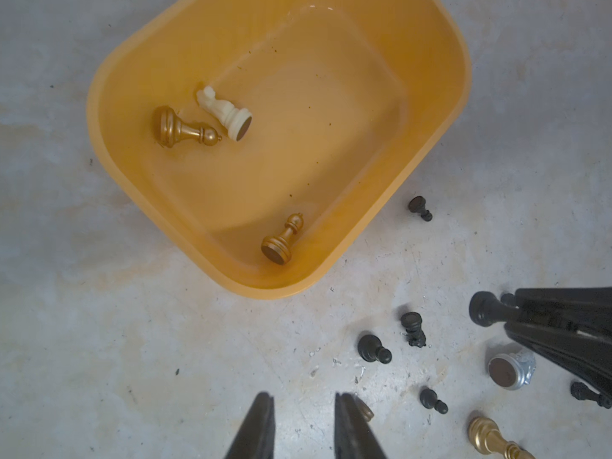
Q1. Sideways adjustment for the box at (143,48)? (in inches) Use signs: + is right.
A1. -3.3

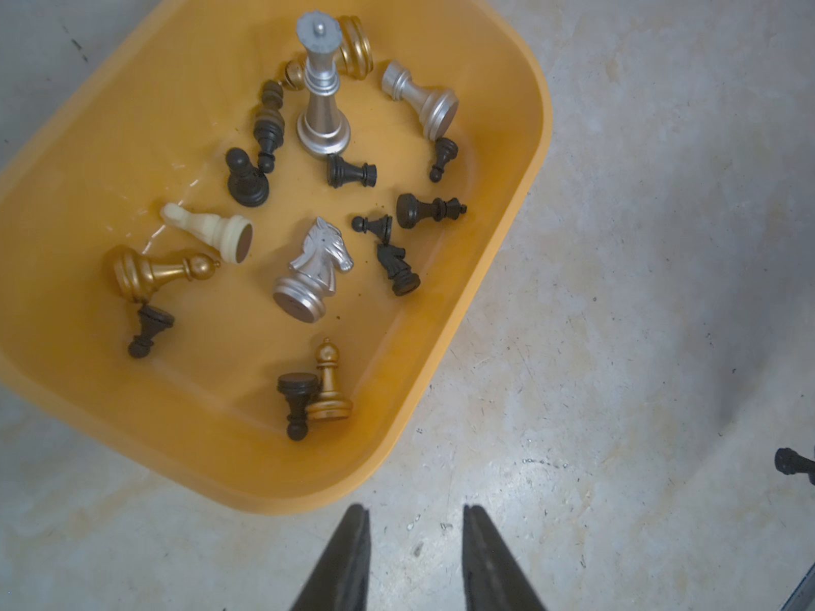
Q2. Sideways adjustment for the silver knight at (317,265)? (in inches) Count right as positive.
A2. -1.8

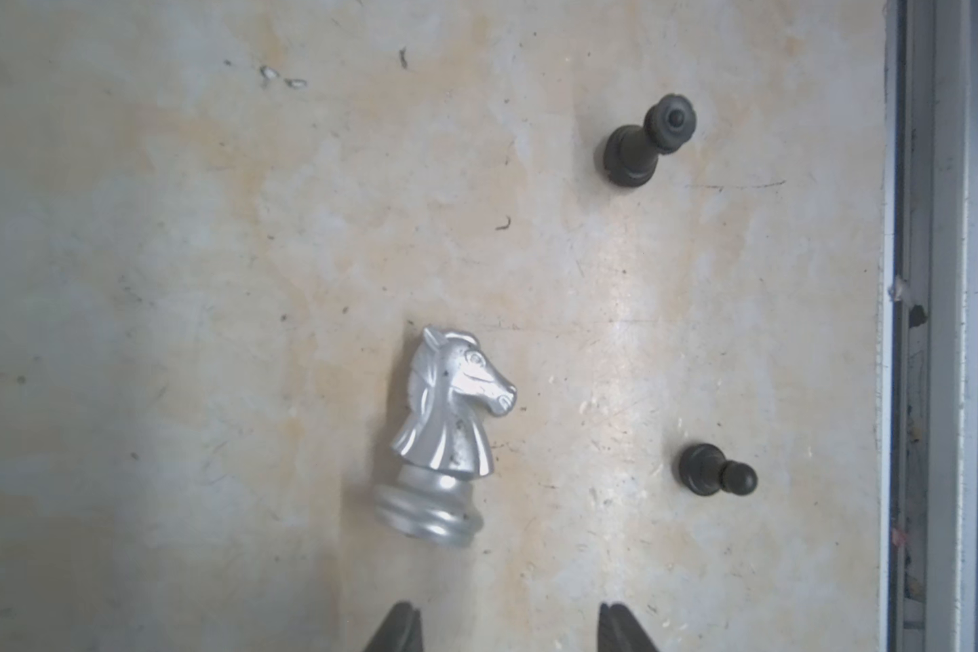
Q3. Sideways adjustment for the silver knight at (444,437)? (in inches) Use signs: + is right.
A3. -0.5

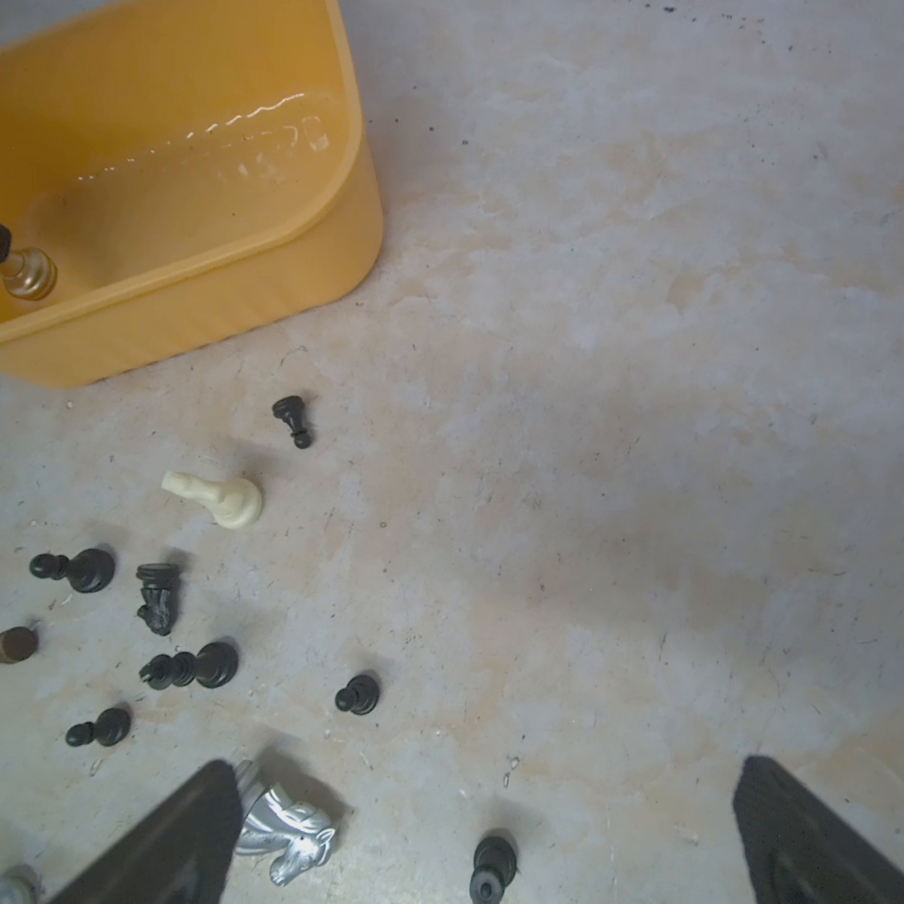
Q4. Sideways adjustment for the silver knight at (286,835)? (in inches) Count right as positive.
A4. -3.3

